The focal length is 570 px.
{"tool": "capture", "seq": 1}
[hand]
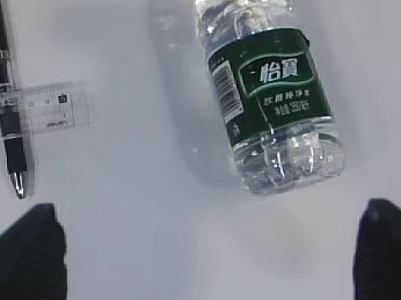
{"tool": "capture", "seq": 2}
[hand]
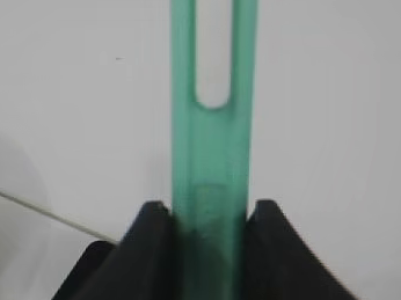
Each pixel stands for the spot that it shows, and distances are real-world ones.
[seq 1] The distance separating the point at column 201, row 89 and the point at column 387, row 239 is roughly 268 millimetres.
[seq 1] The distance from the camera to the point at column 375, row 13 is 361 millimetres.
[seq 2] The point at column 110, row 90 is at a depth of 473 millimetres.
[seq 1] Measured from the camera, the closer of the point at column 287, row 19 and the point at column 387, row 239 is the point at column 387, row 239.
